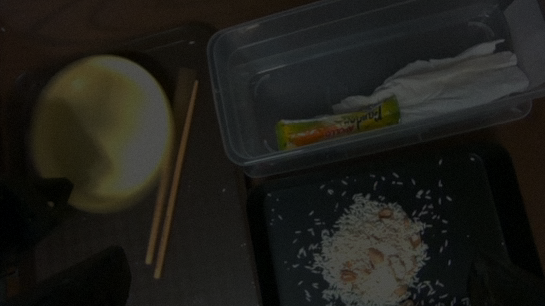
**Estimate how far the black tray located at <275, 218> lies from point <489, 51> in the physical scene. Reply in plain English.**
About 29.4 centimeters apart.

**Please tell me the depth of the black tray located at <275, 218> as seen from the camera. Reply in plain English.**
Maybe 39.1 centimeters.

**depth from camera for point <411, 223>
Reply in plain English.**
Depth: 36.0 centimeters.

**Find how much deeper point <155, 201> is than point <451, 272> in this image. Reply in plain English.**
The gap is 7.6 centimeters.

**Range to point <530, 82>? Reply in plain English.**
Roughly 33.3 centimeters from the viewpoint.

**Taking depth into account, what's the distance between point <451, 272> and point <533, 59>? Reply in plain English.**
It comes to 23.0 centimeters.

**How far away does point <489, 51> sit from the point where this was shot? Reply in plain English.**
34.9 centimeters, roughly.

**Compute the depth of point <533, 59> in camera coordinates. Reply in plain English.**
Close to 32.2 centimeters.

